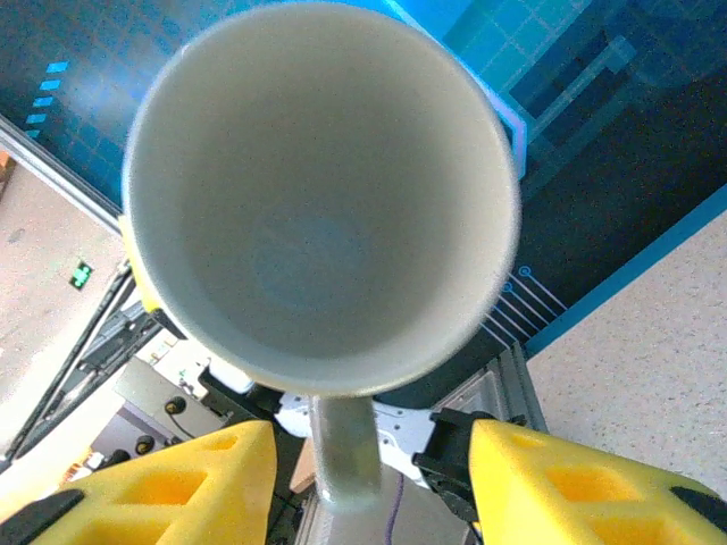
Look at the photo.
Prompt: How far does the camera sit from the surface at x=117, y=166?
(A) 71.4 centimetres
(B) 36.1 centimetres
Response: (A)

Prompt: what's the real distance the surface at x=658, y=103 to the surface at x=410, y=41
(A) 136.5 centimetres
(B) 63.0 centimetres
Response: (B)

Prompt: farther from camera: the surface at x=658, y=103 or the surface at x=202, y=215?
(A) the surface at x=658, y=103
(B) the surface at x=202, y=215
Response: (A)

